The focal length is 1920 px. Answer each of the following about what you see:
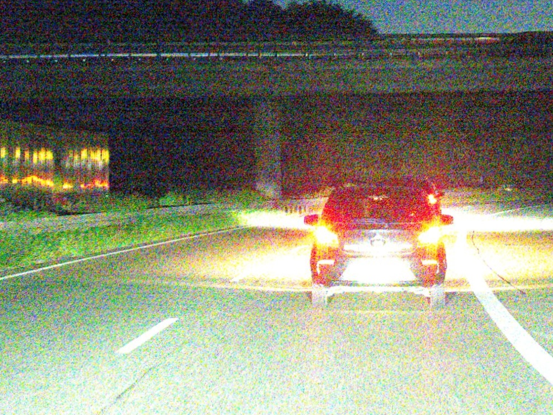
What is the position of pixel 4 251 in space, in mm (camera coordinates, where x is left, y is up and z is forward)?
(4762, -764, 33741)

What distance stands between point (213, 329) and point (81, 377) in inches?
189

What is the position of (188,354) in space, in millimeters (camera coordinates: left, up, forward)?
(747, -1249, 16369)

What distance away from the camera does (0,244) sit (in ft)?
110

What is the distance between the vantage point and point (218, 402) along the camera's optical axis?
12959 mm

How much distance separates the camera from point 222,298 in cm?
2413

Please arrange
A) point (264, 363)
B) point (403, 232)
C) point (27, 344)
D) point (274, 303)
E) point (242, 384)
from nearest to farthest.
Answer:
point (242, 384) → point (264, 363) → point (27, 344) → point (403, 232) → point (274, 303)

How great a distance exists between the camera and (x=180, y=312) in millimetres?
21615

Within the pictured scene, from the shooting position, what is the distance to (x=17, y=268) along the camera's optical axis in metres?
30.6

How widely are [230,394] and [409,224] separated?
8569mm

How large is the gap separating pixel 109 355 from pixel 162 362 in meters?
0.64

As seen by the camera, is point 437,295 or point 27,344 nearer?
point 27,344

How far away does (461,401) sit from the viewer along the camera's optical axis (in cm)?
1311

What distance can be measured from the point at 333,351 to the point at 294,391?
3.31m

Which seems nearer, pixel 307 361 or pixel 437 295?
pixel 307 361

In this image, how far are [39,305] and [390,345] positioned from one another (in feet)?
20.2

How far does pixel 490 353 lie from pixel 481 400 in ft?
12.1

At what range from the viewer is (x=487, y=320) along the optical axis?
20594 millimetres

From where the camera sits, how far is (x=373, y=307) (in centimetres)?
2259

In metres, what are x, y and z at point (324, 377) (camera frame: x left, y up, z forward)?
(-0.37, -1.30, 14.65)

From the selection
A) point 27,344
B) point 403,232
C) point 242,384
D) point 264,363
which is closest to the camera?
point 242,384

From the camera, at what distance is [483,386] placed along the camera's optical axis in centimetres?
1413

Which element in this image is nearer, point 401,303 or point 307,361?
point 307,361
